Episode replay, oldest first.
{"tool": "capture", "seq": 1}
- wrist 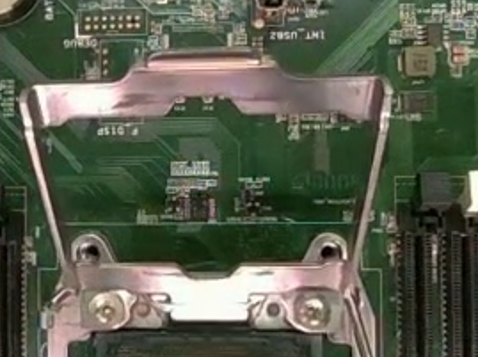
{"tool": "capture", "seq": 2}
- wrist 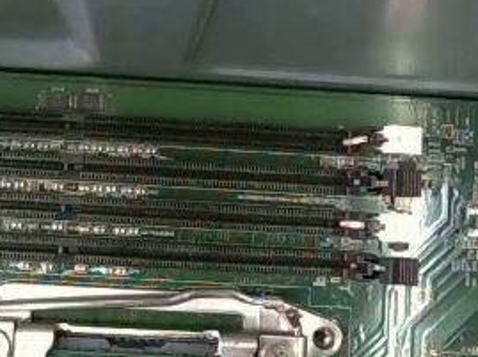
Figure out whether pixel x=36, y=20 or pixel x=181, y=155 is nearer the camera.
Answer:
Pixel x=36, y=20 is closer.
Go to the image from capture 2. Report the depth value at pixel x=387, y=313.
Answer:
That's 0.185 metres.
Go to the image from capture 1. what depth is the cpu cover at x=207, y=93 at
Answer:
I'd say 0.164 metres.
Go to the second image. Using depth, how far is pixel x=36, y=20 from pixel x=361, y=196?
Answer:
Best guess: 0.089 metres.
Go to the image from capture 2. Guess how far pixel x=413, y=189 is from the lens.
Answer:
Approximately 0.170 metres.
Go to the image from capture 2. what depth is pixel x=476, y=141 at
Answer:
Pixel x=476, y=141 sits about 0.190 metres away.
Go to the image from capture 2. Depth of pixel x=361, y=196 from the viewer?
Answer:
Approximately 0.179 metres.
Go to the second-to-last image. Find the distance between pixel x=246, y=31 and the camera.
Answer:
Roughly 0.167 metres from the viewpoint.
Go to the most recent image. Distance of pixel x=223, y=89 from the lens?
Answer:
Depth: 0.179 metres.
